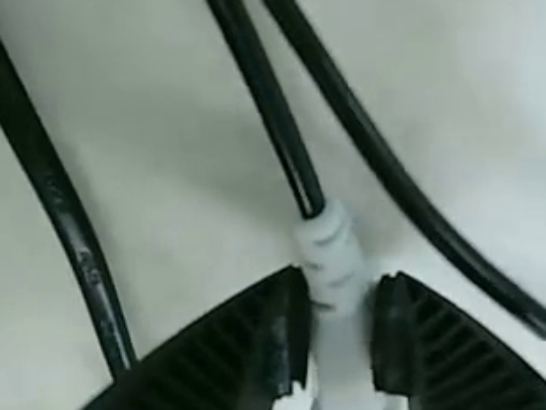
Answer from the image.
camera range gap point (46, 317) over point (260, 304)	3.2cm
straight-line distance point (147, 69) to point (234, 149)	1.7cm
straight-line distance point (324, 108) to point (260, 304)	3.1cm
